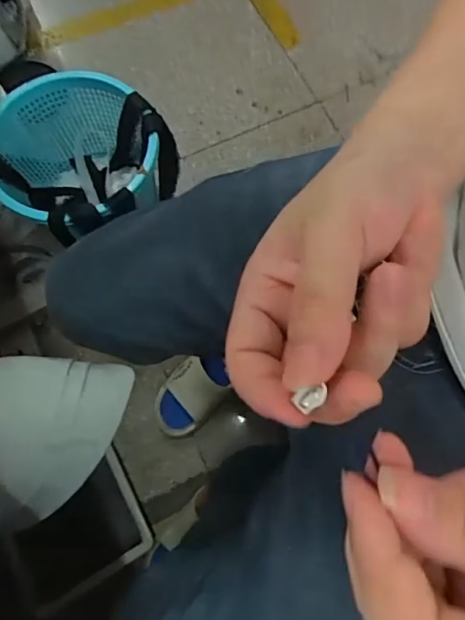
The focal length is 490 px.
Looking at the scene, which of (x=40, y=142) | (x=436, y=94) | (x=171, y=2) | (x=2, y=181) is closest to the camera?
(x=436, y=94)

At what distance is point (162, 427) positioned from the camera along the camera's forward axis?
34.09 inches

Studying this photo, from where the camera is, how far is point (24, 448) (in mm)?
369

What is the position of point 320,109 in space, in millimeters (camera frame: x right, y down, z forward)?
(194, -439, 1028)

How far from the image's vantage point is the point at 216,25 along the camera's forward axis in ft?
3.595

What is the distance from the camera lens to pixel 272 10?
1.103 meters

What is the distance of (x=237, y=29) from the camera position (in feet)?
3.606

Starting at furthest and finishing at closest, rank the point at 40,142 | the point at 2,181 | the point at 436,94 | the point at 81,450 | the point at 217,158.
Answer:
1. the point at 217,158
2. the point at 40,142
3. the point at 2,181
4. the point at 81,450
5. the point at 436,94

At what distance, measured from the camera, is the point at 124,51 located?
1046 millimetres

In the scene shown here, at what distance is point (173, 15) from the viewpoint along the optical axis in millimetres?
1117

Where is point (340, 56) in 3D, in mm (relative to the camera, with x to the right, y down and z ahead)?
(242, -569, 1046)

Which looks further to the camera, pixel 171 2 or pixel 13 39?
pixel 171 2

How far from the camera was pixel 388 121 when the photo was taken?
0.228m

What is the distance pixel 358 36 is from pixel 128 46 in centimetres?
51.9

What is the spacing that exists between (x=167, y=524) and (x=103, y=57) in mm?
930

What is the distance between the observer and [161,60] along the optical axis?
1.051 metres

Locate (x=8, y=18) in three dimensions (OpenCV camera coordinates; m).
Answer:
(-0.462, -0.606, 1.003)

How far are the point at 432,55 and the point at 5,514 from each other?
17.01 inches

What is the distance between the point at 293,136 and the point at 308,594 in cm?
90.5

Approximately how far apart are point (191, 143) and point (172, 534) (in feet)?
2.442

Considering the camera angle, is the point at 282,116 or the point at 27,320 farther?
the point at 282,116

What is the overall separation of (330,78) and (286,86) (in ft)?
0.319

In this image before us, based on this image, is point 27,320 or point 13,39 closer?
point 27,320
